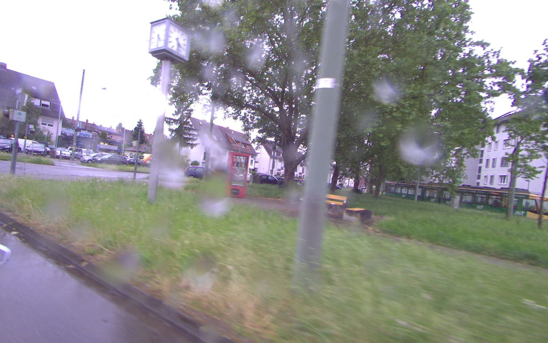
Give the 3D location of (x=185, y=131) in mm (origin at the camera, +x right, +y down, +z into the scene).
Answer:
(-17603, -9006, 54975)

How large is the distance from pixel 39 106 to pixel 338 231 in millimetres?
64071

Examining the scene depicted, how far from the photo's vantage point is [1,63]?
164ft

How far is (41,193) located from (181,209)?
305cm

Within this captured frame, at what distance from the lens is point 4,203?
20.7 feet

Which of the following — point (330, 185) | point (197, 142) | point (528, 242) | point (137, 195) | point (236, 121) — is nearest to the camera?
point (330, 185)

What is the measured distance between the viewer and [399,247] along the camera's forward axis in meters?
5.67

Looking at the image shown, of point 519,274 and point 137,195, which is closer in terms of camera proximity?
point 519,274

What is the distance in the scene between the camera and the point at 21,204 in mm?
6099

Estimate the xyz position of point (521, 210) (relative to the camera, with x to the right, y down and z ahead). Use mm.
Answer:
(26316, 3175, 30091)

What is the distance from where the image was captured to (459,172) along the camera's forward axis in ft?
106

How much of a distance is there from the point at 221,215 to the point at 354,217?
572 cm

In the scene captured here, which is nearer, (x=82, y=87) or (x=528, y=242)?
(x=528, y=242)

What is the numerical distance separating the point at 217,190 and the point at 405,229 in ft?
32.3

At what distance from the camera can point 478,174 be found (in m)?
48.9

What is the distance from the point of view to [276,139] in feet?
80.0

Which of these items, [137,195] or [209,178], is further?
[209,178]

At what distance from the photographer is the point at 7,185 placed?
6698 millimetres

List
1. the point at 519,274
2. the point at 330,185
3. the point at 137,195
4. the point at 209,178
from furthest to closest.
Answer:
the point at 209,178 → the point at 137,195 → the point at 519,274 → the point at 330,185

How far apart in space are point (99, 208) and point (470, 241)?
1035 cm

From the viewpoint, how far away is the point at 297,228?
657 centimetres

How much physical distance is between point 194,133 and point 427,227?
5930cm

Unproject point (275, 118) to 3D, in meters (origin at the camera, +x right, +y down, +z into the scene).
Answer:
(-0.01, -4.73, 22.98)
